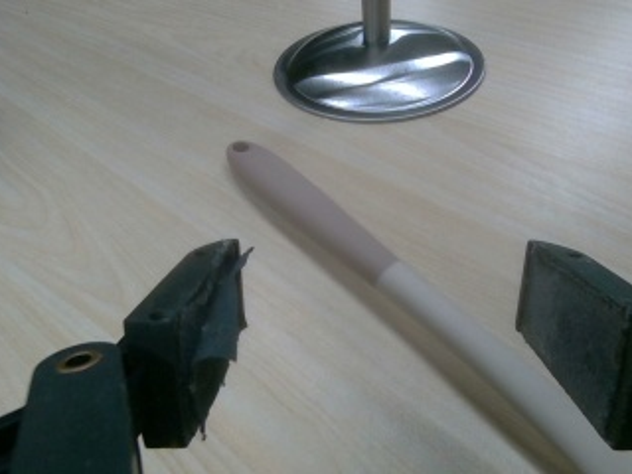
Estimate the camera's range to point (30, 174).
~0.261 m

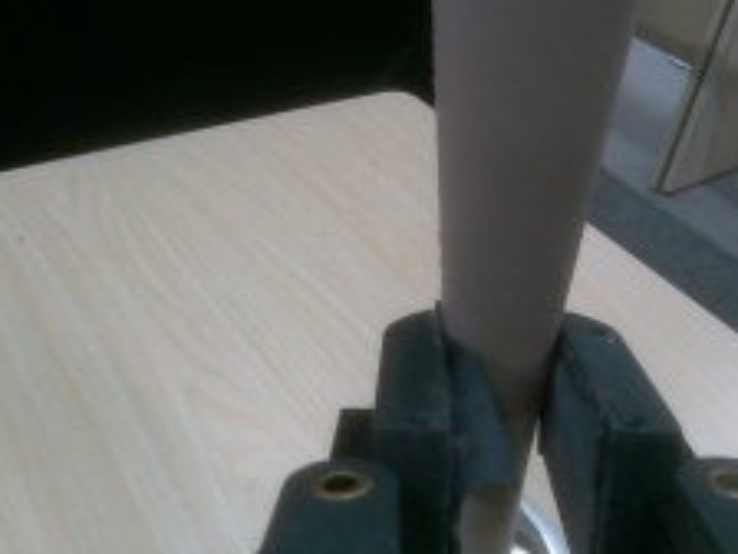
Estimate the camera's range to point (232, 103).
~0.856 m

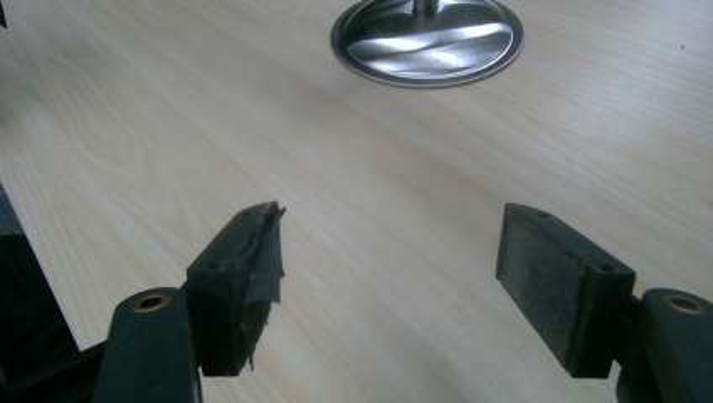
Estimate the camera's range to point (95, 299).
~0.174 m

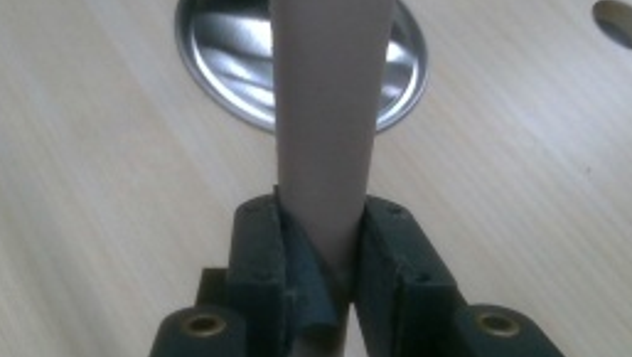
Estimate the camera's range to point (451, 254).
~0.267 m

